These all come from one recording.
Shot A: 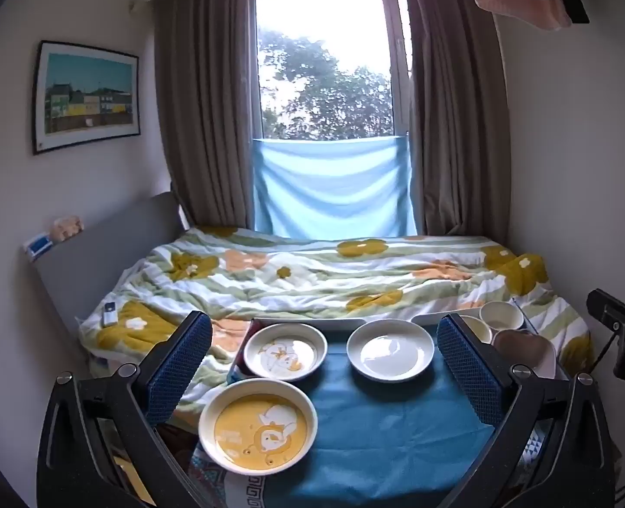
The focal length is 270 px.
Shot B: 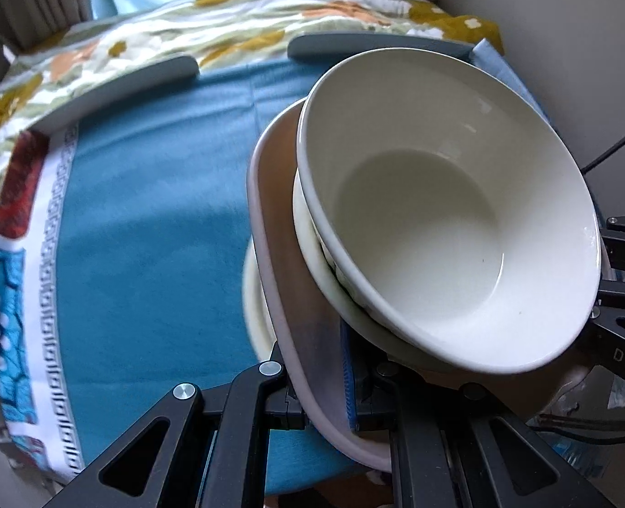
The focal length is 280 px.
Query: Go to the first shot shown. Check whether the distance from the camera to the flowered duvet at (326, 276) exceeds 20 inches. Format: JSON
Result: {"value": true}
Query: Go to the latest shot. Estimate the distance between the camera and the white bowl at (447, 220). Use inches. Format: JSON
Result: {"value_in": 4.5}
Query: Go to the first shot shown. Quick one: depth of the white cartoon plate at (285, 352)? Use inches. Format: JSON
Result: {"value_in": 23.2}
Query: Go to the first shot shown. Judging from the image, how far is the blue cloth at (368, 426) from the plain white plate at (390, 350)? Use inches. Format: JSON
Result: {"value_in": 8.1}
